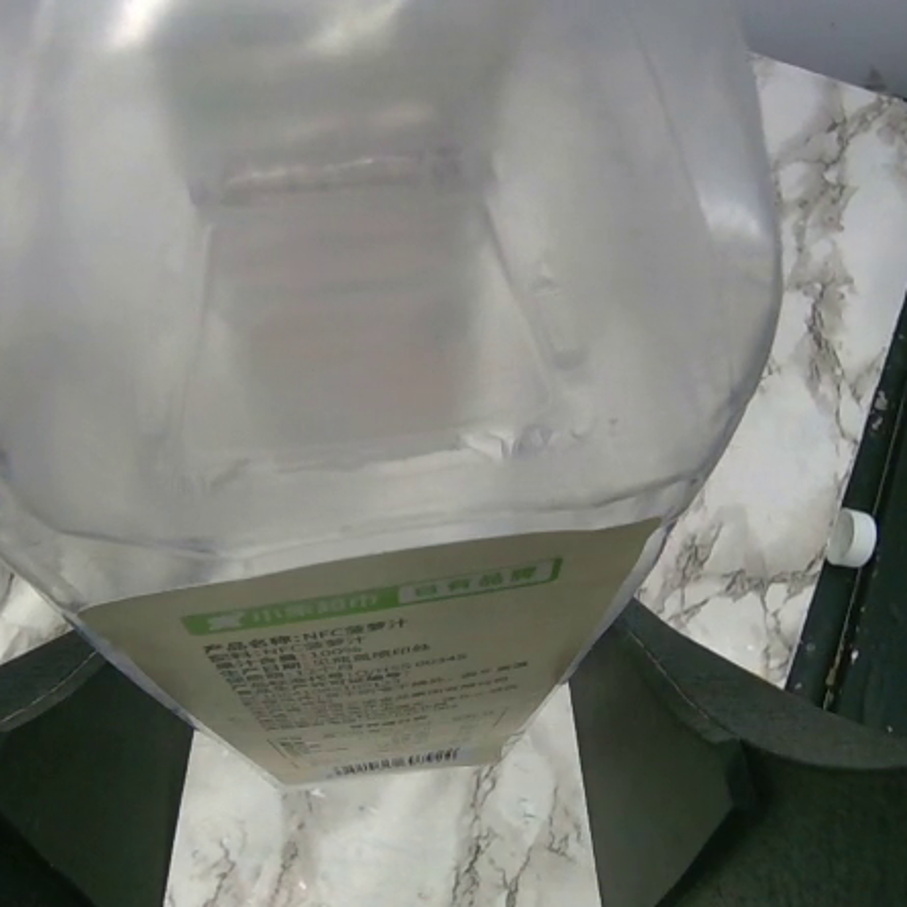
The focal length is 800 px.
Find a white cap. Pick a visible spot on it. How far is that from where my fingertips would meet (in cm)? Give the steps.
Where the fingertips would meet: pixel (386, 584), depth ≈ 14.9 cm
White cap: pixel (852, 543), depth ≈ 41.2 cm
Forward = object depth - fingertip depth = 41.2 - 14.9 = 26.3 cm
Right of the fingertips ≈ 23.0 cm
Down from the fingertips ≈ 1.2 cm
Distance = sqrt(forward^2 + right^2 + down^2) = sqrt(26.3^2 + 23.0^2 + 1.2^2) = 35.0 cm
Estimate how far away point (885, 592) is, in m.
0.408
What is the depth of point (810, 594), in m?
0.408
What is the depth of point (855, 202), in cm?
54.3
